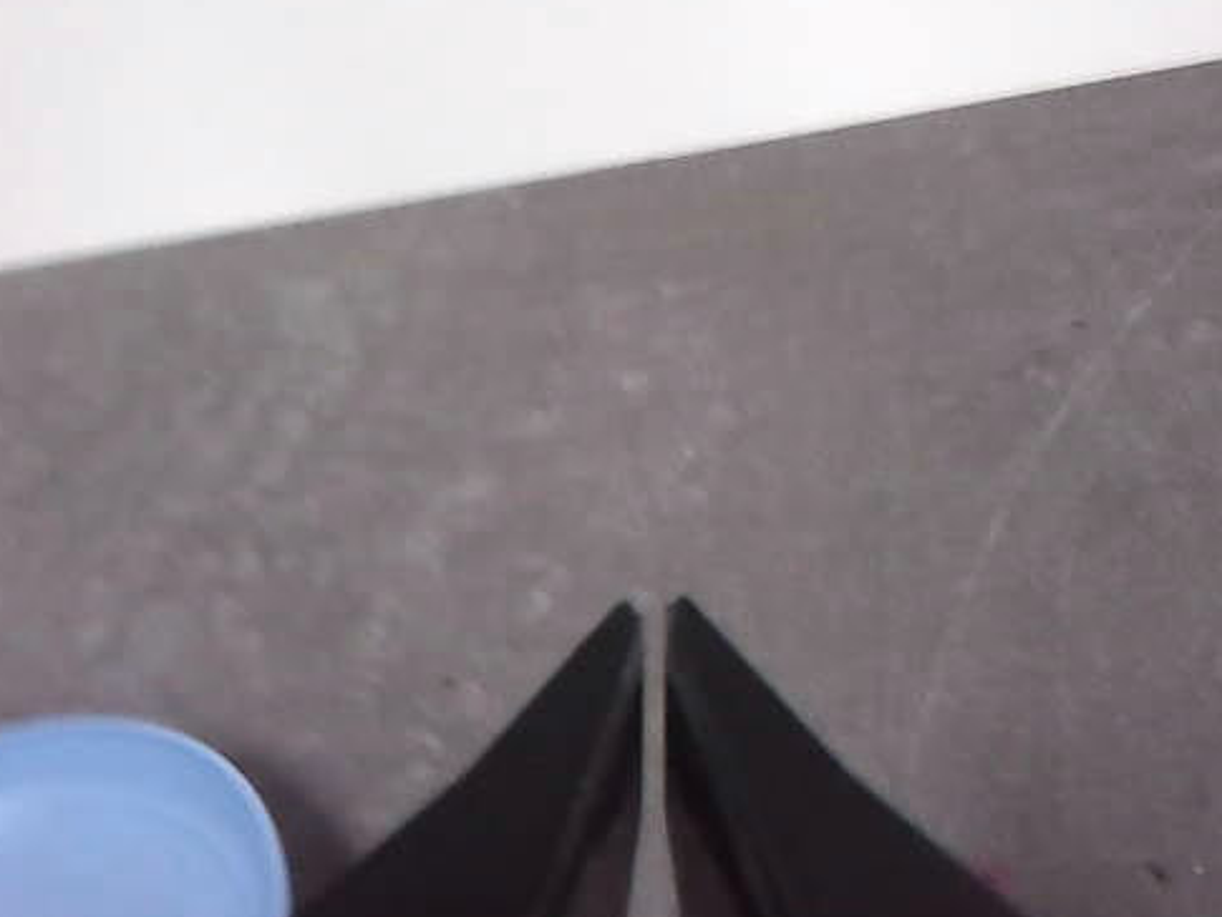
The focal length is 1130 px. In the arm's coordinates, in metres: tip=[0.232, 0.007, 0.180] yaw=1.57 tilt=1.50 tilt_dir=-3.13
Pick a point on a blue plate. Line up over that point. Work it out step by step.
Blue plate: pixel (49, 835)
Spot straight below the gripper: below the picture
Gap right in the picture ≈ -0.209 m
Gap up in the picture ≈ 0.138 m
Picture right, in the arm's axes = (cos(yaw), sin(yaw)) = (cos(1.57), sin(1.57)) = (0.001, 1.000)
Picture up, in the arm's axes = (-sin(yaw), cos(yaw)) = (-1.000, 0.001)
Move = gap right × picture right + gap up × picture up = -0.209 × (0.001, 1.000) + 0.138 × (-1.000, 0.001) = (-0.138, -0.209) m
New position = tip + move = (0.232, 0.007) + (-0.138, -0.209) = (0.094, -0.202) m
Distance to move = √((-0.138)² + (-0.209)²) = 0.250 m
Lined up before the move (within 0.02 m)? 0.250 ≥ 0.02, so no
